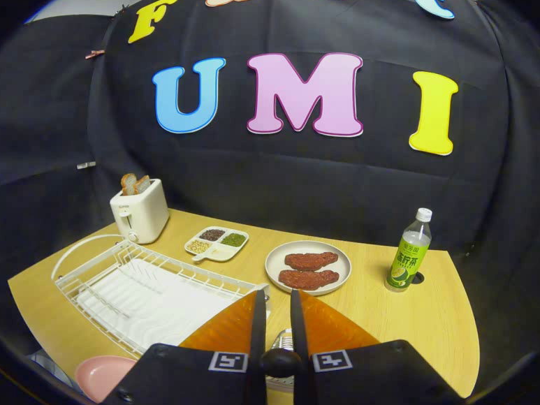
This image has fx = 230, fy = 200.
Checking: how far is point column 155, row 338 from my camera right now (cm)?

30.2 centimetres.

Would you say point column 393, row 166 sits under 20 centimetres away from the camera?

No.

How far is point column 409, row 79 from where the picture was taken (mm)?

480 millimetres.

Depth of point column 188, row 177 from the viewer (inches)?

31.5 inches.

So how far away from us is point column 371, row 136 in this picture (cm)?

58.2 centimetres.

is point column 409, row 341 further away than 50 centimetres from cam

No.

